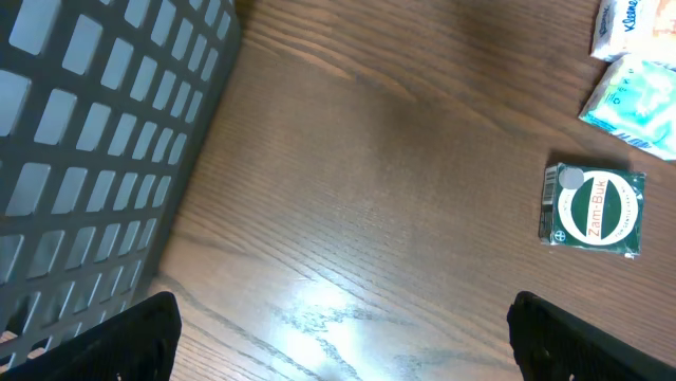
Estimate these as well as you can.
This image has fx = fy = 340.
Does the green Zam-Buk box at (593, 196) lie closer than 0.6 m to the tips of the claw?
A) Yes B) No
A)
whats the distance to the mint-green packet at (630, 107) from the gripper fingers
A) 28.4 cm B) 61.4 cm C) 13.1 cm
A)
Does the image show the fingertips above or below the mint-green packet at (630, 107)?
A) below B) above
A)
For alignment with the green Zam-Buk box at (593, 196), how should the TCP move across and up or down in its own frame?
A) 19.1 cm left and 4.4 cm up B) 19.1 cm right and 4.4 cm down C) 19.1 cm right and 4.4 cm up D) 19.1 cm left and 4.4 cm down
B)
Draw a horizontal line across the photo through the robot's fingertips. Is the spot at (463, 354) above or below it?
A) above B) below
B)
